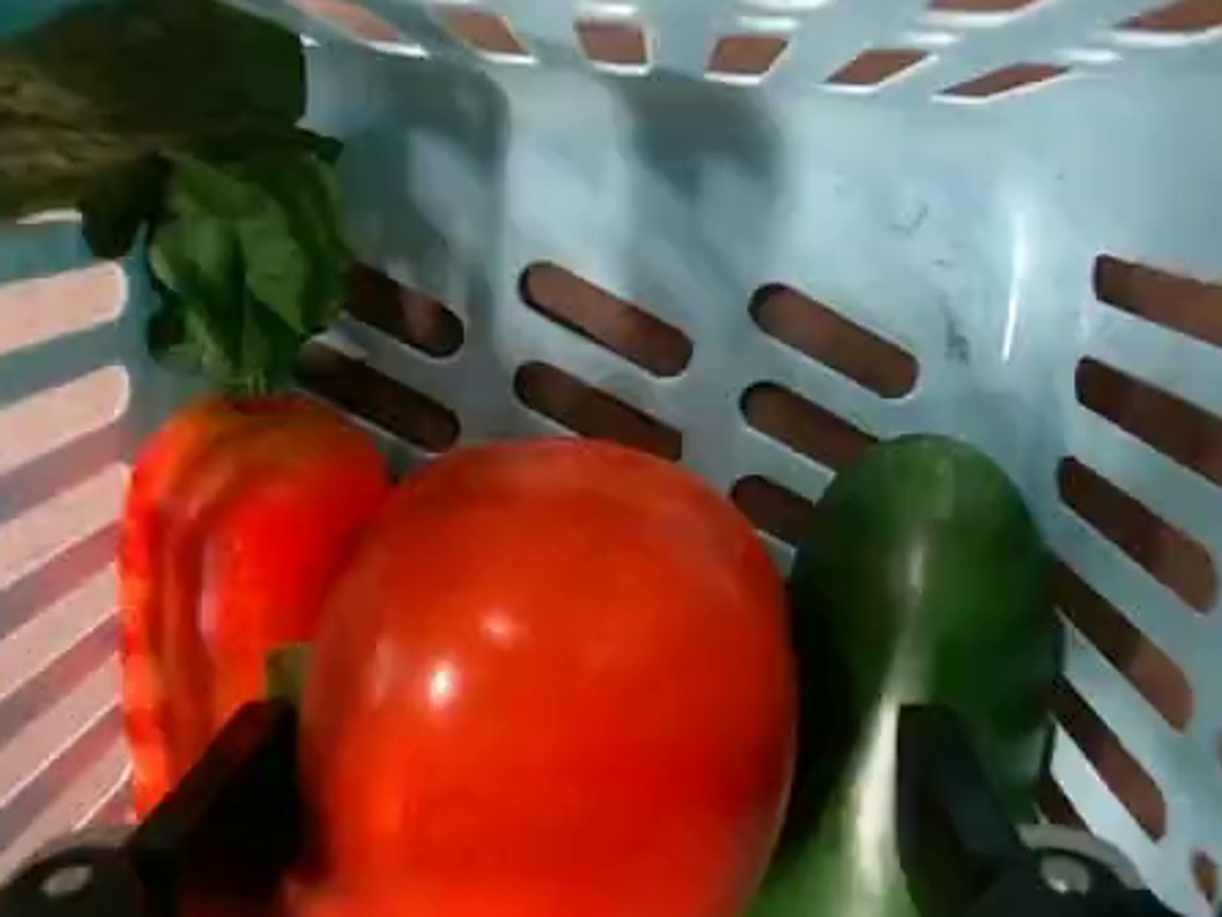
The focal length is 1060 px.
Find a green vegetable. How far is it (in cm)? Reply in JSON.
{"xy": [923, 615], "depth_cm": 16.2}
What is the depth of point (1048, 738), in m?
0.17
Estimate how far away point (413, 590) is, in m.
0.13
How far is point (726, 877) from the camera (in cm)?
13.6
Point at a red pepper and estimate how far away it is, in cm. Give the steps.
Location: (222, 533)
Endpoints: (125, 725), (307, 395)
Size in the image = sqrt((307 - 125)^2 + (725 - 395)^2) = 377 px
Real size: about 6.0 cm
Depth = focal length * real size / size in the image = 1060 * 6.0 / 377 = 16.9 cm
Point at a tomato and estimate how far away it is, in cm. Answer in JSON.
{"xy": [538, 727], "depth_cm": 12.6}
